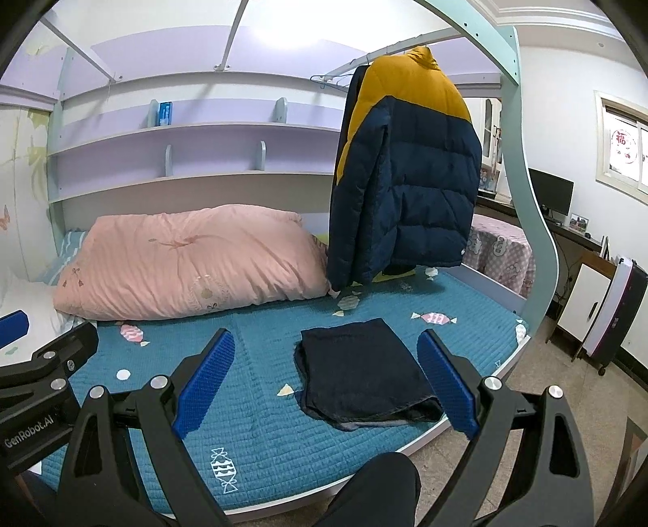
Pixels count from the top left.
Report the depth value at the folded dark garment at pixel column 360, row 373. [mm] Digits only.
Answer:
487
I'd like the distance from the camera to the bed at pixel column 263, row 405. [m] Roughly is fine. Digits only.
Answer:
0.43
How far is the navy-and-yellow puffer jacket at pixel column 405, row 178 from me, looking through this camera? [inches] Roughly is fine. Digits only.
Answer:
26
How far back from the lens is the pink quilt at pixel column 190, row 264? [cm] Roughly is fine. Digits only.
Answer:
64
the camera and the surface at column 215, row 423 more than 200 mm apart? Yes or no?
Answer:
yes
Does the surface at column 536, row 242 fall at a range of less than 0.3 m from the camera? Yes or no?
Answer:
no
